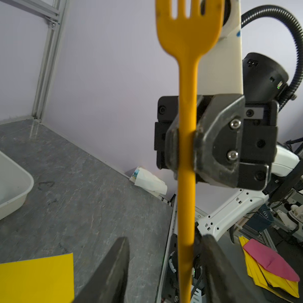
Distance from the fingertips to the white tray near (3, 207): 425 millimeters.
